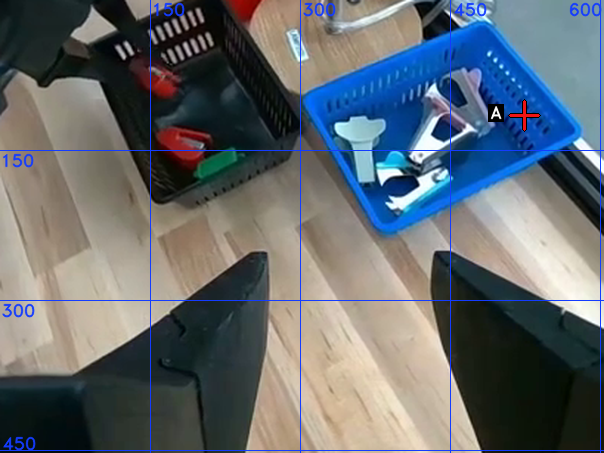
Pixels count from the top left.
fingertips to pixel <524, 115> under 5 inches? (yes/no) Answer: No
